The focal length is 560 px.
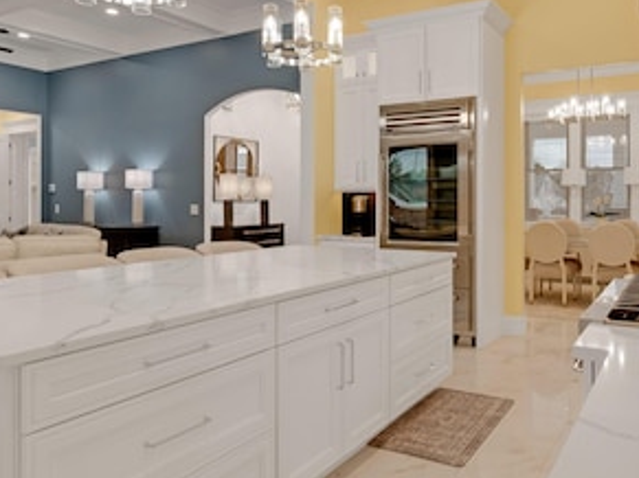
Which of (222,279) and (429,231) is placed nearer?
(222,279)

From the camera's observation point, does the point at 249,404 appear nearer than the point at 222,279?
Yes

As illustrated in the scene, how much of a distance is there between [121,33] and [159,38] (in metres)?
0.54

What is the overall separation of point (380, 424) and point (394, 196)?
2.49 m

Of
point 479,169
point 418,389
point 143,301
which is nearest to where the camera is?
point 143,301

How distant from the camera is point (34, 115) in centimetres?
872

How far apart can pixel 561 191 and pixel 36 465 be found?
8461 mm

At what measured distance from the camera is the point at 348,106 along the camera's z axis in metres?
5.48

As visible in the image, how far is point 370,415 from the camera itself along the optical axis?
2.67m

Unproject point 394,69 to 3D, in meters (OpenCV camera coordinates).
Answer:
(0.68, -1.51, 4.81)

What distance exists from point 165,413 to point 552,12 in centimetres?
444

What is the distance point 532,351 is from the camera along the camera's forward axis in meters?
4.39

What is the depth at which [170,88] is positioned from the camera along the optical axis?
7397 millimetres

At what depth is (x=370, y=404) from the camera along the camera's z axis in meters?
2.66

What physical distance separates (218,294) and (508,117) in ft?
12.4

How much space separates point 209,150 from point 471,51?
381 centimetres

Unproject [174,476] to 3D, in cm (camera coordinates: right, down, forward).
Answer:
(-41, 68, 169)

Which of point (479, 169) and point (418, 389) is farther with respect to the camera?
point (479, 169)

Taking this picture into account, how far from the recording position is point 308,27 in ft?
9.68

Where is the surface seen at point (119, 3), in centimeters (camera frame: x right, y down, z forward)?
(-86, -104, 248)

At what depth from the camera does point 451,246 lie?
457 centimetres

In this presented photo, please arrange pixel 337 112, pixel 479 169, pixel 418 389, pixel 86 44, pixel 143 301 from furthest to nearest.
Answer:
pixel 86 44 > pixel 337 112 > pixel 479 169 > pixel 418 389 > pixel 143 301

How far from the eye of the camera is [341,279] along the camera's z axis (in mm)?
2394
